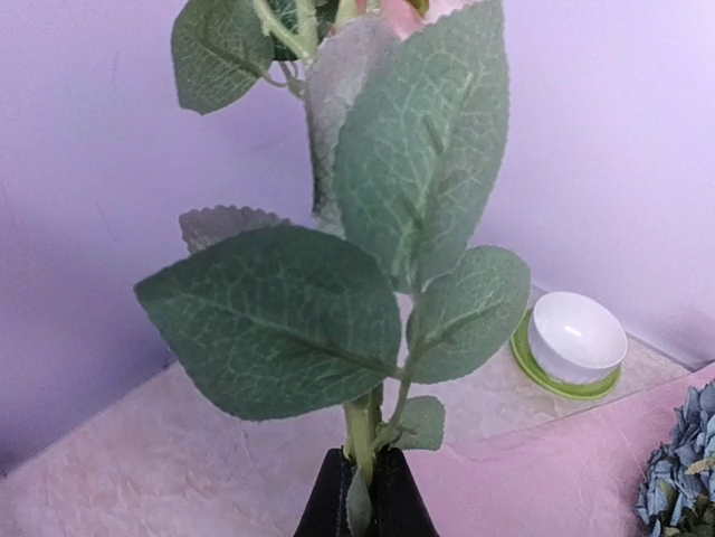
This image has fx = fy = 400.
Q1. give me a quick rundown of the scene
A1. A black gripper at the bottom is holding a leafy green stem, likely artificial, with a bit of pink bloom at the top edge. Behind it, a white bowl sits on a green saucer on a pale surface next to pink fabric, with blue-grey flowers at the right edge. The walls behind are a plain lavender colour.

Q2. how far away is the point at 63,188 from the camera in this shot
Round it.
A2. About 0.26 metres.

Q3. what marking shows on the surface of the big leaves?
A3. a network of pale veins

Q4. How far away from the viewer does the green saucer at 559,386 sit? Round it.
A4. About 0.38 metres.

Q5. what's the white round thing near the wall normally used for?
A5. It's a bowl, used for holding food such as soup or cereal.

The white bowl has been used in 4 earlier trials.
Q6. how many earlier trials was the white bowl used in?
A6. 4 trials

